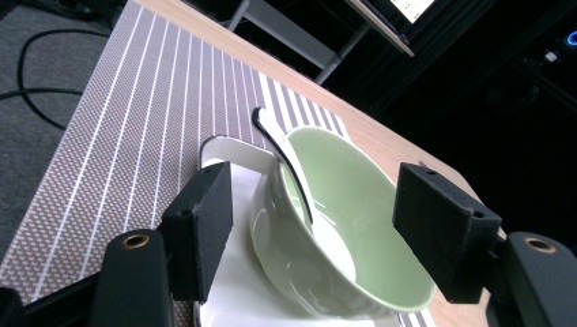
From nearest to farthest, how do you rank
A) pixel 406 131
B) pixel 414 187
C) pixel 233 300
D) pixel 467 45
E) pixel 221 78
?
1. pixel 414 187
2. pixel 233 300
3. pixel 221 78
4. pixel 467 45
5. pixel 406 131

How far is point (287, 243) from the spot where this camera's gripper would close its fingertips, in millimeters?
41

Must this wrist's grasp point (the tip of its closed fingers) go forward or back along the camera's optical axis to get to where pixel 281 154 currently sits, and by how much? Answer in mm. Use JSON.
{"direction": "forward", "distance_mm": 30}

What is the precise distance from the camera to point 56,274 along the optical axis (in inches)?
4.75

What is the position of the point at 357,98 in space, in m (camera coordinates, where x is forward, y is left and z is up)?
(2.608, -0.622, 0.568)

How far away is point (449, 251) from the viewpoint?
7.5 centimetres

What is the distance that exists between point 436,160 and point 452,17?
2.03 metres

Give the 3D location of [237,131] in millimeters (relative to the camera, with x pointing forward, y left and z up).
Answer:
(263, 44, 28)

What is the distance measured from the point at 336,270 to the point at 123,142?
0.481ft

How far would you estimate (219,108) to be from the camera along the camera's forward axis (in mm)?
268

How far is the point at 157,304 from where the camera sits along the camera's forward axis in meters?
0.05

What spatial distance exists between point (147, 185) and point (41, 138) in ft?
3.05

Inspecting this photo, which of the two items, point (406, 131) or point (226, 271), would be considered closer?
point (226, 271)

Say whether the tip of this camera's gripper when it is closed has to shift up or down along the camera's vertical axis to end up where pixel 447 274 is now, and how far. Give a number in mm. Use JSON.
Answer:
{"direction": "down", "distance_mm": 22}

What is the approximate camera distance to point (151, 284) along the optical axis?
5.0 centimetres

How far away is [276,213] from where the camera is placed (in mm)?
141

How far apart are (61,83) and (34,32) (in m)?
0.27

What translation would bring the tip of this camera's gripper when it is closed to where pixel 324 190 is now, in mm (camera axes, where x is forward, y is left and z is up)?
(118, -19, -14)

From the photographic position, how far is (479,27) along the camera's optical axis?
1.36 metres

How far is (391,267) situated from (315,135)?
102 mm

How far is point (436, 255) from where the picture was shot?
8.1 centimetres

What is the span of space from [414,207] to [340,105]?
421 millimetres

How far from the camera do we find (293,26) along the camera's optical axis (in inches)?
73.62

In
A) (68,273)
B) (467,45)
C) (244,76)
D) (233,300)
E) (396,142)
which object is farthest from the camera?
(467,45)

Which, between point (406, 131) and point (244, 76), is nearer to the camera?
point (244, 76)

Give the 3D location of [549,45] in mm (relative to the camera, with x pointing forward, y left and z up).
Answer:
(1363, -1221, 546)
